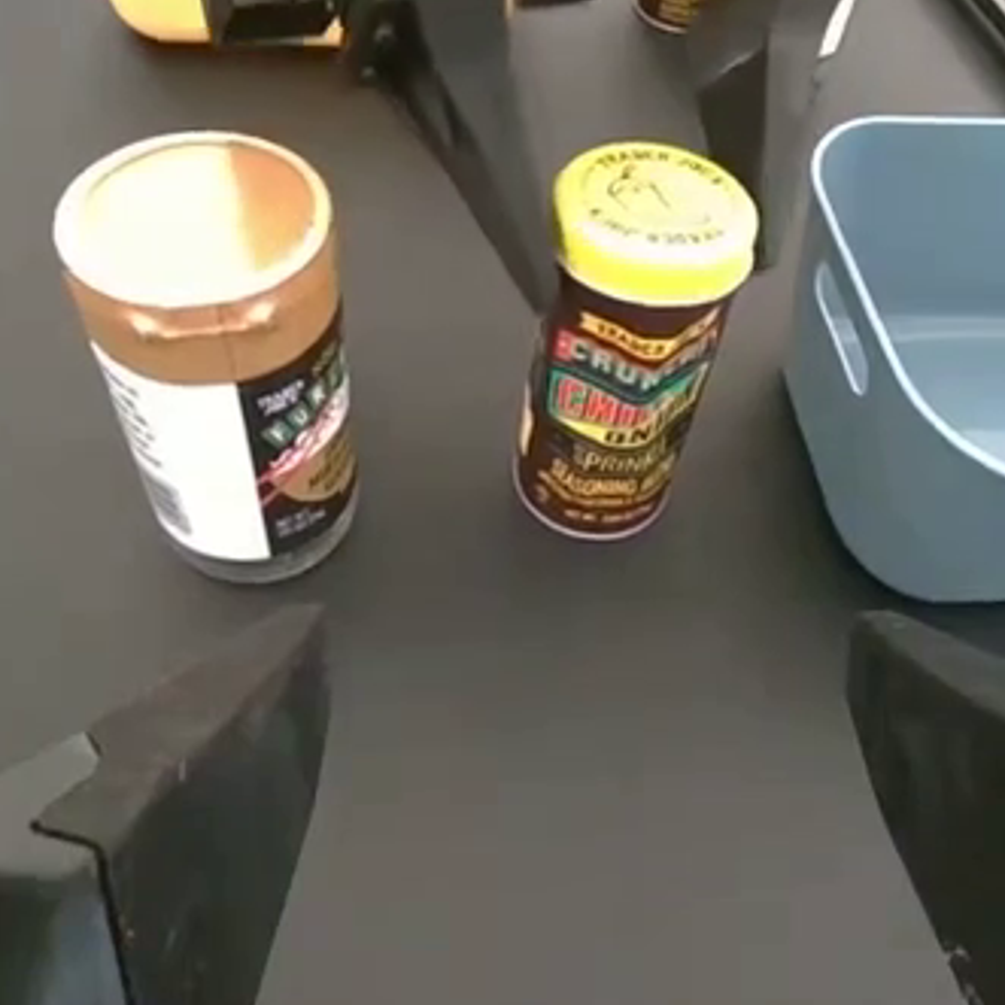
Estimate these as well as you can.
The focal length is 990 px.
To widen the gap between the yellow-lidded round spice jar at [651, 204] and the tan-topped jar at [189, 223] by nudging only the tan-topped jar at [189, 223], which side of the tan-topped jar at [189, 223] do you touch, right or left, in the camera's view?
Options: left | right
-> right
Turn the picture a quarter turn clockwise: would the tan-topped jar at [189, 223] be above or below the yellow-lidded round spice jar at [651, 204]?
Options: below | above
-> above
